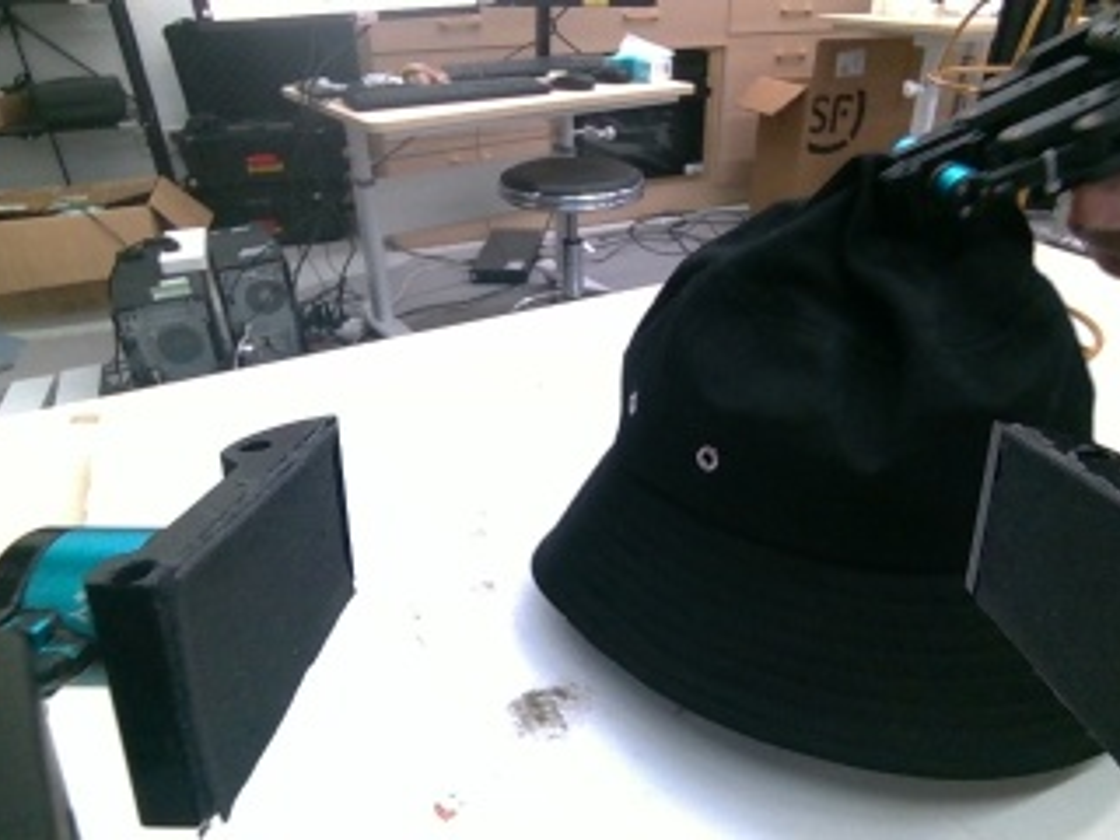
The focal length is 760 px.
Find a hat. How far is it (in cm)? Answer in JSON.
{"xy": [855, 334], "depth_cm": 27.1}
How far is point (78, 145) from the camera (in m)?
2.744
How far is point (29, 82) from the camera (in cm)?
262.4
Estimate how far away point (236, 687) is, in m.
0.069
